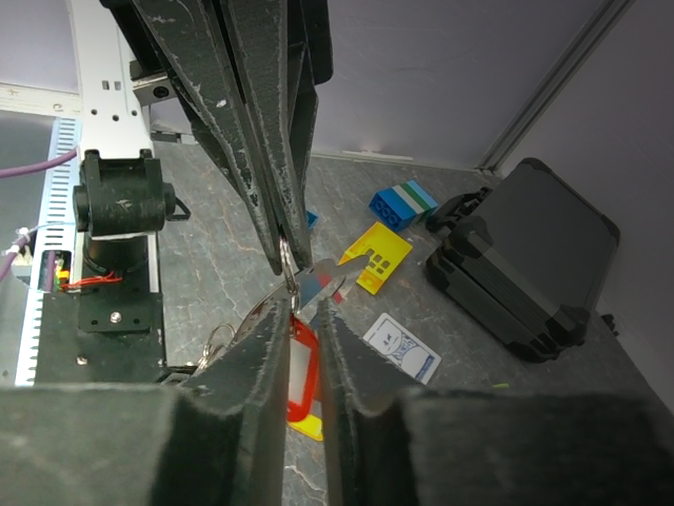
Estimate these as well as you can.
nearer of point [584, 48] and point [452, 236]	Point [452, 236].
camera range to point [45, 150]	0.567 meters.
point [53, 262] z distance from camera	0.473 meters.
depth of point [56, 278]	0.466 meters.
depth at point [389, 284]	0.644 meters.
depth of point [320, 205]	0.699 meters.
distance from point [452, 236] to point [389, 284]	0.106 meters.
